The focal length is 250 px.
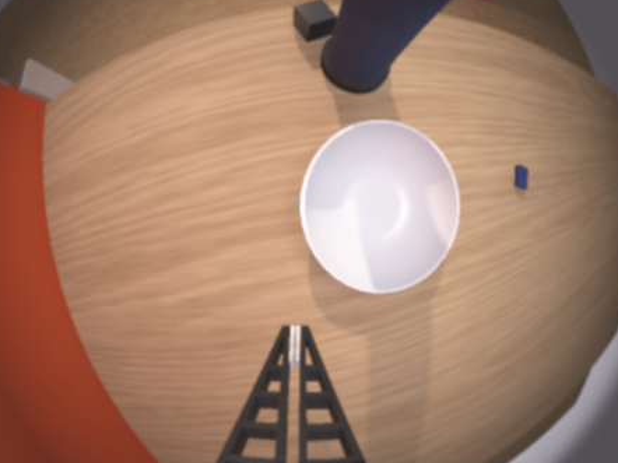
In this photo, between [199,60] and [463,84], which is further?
[463,84]

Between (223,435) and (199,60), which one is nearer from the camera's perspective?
(199,60)

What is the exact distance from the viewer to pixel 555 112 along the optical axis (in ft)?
1.019

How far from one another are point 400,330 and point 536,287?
31.8cm

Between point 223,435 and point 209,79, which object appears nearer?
point 209,79

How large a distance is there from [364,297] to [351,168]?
0.158 meters

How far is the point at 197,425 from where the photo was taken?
1.009 ft

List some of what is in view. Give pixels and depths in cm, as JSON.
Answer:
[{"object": "bowl", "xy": [379, 206], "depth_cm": 29.0}, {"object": "block", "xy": [520, 176], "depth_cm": 29.7}, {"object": "cube", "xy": [313, 20], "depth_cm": 22.4}]

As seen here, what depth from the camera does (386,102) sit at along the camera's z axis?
0.925 ft

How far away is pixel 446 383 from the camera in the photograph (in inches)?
13.30

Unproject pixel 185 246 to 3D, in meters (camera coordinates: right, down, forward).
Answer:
(-0.150, 0.019, 0.279)

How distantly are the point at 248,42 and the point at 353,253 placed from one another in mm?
304

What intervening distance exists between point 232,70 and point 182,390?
0.462 m

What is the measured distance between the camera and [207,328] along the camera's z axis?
0.291m

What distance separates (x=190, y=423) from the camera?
30.6 centimetres

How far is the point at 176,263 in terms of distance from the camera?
0.919 feet

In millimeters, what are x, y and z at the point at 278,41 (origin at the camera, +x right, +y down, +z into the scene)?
(-38, -249, 262)

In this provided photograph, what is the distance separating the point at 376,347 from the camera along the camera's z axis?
314mm
